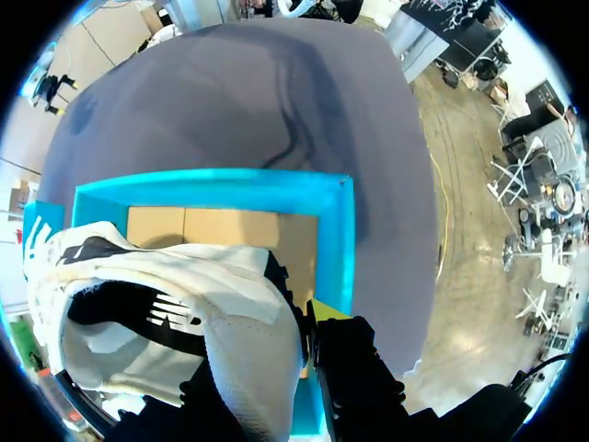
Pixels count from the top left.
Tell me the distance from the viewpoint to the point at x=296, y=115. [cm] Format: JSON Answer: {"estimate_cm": 30.6}
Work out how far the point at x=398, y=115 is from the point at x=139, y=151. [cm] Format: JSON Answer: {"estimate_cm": 55.2}
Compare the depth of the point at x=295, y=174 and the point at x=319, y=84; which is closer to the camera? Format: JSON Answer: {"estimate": "point at x=295, y=174"}
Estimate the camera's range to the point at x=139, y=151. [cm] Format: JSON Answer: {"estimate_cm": 29.4}
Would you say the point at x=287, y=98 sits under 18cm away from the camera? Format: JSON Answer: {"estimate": false}
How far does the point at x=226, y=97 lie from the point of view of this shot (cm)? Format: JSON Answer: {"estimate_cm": 30.8}
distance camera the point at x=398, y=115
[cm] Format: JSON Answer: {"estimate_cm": 31.6}
